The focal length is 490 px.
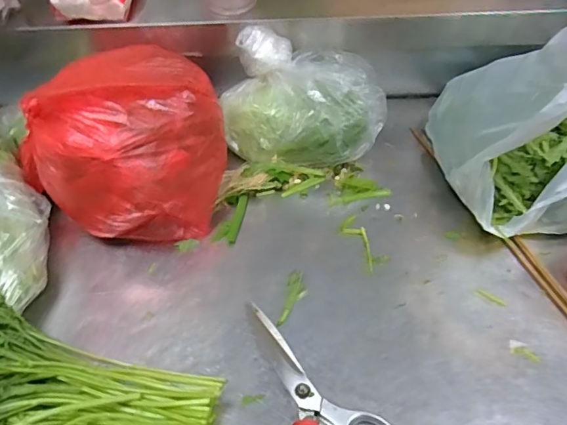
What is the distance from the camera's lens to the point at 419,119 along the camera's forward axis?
641 mm

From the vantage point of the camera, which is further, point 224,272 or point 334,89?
point 334,89

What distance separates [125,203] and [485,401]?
361 mm

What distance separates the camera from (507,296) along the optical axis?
1.546 ft

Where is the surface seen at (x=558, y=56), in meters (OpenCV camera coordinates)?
(0.269, -0.153, 0.482)

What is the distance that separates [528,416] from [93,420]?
34.3 centimetres

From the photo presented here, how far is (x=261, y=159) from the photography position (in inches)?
22.34

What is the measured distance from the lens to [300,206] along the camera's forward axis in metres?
0.556

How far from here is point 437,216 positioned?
0.543 m

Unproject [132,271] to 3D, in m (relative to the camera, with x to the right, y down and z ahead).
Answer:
(-0.154, 0.060, 0.504)

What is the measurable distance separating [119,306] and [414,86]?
17.91 inches

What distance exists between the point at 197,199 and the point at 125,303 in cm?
12.6

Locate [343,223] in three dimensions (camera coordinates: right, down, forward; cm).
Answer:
(6.5, 1.2, 53.6)

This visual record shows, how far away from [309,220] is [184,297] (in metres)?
0.157

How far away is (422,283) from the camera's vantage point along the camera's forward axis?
1.591 ft

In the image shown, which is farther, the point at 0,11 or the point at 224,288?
the point at 0,11

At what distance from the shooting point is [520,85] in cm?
48.9

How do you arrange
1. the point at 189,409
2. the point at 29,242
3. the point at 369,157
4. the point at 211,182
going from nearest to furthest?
1. the point at 189,409
2. the point at 29,242
3. the point at 211,182
4. the point at 369,157

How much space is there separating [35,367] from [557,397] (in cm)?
42.3

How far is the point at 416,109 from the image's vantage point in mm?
653

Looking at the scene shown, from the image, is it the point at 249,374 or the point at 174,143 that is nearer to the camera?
the point at 249,374

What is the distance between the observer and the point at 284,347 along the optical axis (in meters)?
0.442

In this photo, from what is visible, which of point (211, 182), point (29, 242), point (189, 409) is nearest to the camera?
point (189, 409)
